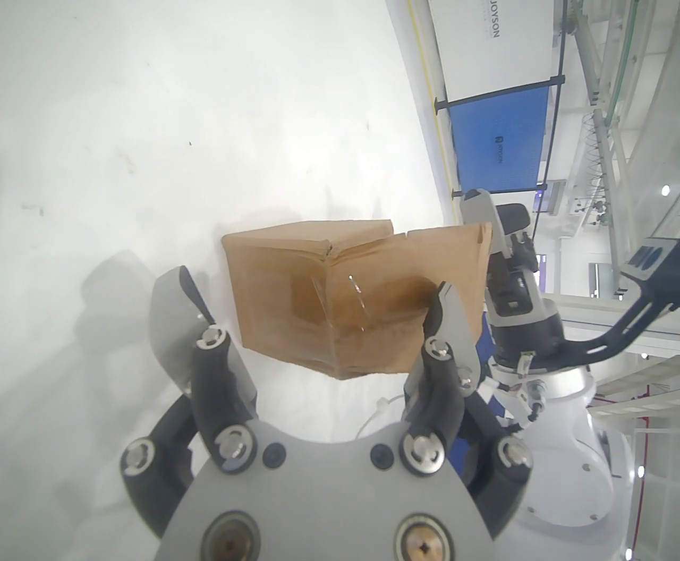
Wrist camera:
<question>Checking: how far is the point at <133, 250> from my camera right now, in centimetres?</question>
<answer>12.0 centimetres</answer>
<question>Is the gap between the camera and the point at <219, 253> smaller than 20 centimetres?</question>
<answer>Yes</answer>
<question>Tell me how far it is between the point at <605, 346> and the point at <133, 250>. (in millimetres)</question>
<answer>315 millimetres</answer>
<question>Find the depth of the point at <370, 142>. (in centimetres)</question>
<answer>31.1 centimetres</answer>
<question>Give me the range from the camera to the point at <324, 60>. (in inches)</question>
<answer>8.9 inches</answer>
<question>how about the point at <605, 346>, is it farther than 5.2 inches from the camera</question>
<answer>Yes</answer>
